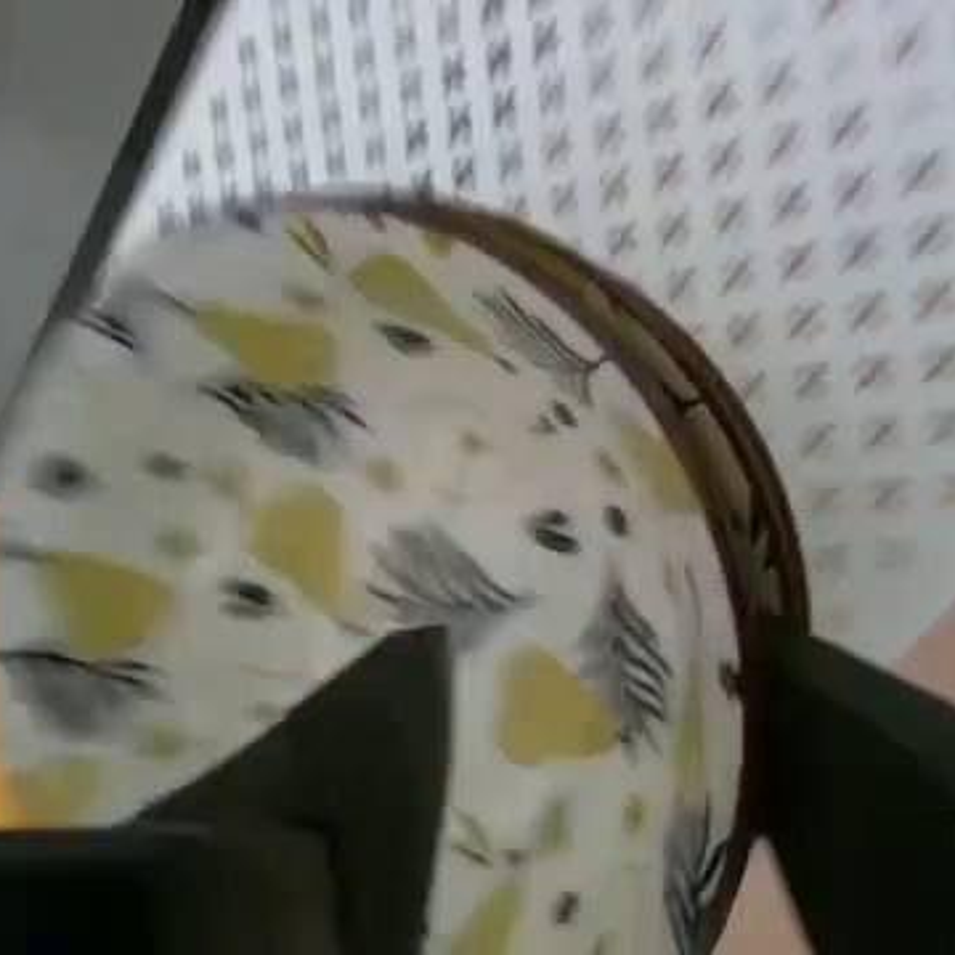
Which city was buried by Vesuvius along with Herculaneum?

Pompeii

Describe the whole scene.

Two dark gripper jaws reach in from the bottom, on either side of the brown edge of a rounded, patterned object. Behind it is a white surface covered in rows of small repeated marks. A plain grey area fills the upper left corner, and bits of pinkish surface show at the lower right.

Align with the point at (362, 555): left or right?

Left

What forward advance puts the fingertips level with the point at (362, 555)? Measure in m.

0.020 m

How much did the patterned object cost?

I can't tell its price from a photo.

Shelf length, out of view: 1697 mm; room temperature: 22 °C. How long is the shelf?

The shelf is 1697 mm long.

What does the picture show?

A dark two-jawed gripper is at the edge of a rounded white object patterned with yellow shapes and grey leaf-like marks.

